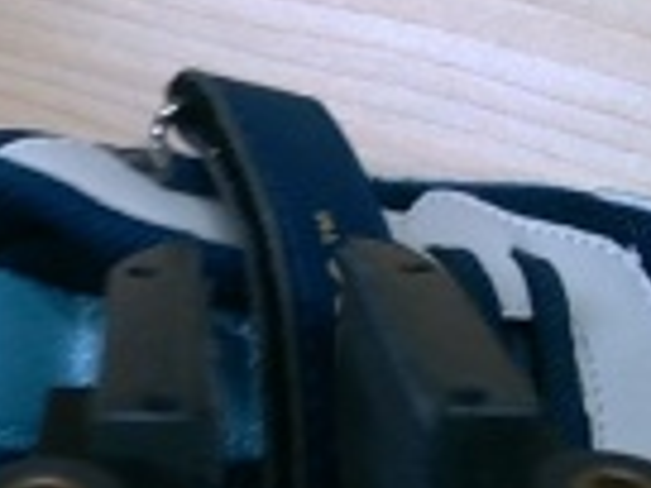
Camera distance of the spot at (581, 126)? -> 22.6cm
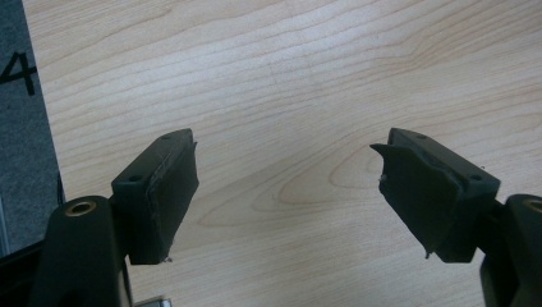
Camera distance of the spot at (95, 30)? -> 17.1cm
